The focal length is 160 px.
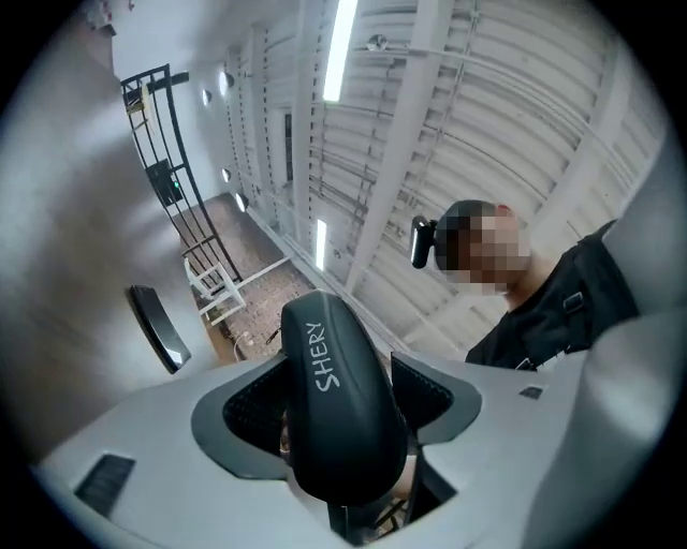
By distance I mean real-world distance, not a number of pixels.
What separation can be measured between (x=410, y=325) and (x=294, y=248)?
3.67 metres

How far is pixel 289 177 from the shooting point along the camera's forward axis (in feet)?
10.52

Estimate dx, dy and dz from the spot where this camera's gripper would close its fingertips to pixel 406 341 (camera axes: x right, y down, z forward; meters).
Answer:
(1.387, 1.466, 2.944)

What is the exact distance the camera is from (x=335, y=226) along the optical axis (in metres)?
3.42

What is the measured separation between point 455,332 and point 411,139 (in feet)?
9.86

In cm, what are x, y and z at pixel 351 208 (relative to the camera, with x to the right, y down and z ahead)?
(22.5, -109.2, 282.2)

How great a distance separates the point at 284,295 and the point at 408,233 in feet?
10.43

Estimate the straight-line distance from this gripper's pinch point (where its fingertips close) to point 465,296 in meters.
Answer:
2.31

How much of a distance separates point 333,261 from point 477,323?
3.31 m

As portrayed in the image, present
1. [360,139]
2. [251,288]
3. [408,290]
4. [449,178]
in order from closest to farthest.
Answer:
[449,178] < [360,139] < [408,290] < [251,288]

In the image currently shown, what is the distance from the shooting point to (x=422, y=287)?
2.56 m

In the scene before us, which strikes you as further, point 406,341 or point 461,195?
point 406,341

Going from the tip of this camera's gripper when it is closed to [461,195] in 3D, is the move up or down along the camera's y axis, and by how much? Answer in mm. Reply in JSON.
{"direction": "up", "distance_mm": 879}

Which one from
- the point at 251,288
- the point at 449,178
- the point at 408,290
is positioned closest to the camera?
the point at 449,178

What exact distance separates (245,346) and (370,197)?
383.3 cm

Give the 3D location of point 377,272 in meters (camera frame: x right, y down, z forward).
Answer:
(0.775, 0.085, 3.229)

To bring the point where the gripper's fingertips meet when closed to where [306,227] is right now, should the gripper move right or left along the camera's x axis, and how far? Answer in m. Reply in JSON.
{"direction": "left", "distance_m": 0.834}

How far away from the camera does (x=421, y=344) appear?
3.19 metres

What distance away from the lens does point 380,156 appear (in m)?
1.89

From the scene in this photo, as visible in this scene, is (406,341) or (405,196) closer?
(405,196)

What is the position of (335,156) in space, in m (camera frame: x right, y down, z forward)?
(-0.060, -1.904, 2.406)

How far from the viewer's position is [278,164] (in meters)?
3.07

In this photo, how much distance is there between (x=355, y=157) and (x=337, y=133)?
52.3 cm

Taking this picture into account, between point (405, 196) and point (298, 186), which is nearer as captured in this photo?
point (405, 196)

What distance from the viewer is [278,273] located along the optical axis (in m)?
4.30

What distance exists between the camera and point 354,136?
1.96 metres

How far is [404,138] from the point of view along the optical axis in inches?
51.64
